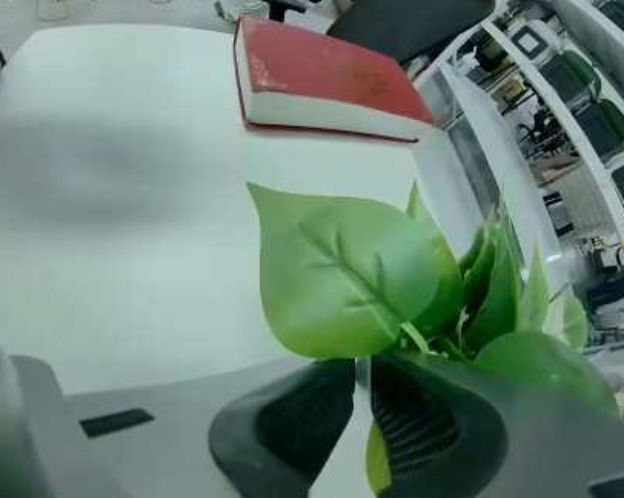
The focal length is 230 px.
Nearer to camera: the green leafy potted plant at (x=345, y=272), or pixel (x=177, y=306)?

the green leafy potted plant at (x=345, y=272)

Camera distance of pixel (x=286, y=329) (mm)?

about 102 mm

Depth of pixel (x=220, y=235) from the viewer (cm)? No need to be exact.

about 19 cm

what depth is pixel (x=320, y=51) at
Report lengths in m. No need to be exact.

about 0.25 m

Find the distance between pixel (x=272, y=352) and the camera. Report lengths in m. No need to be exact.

about 0.18 m

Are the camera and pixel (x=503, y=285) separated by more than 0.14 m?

nope

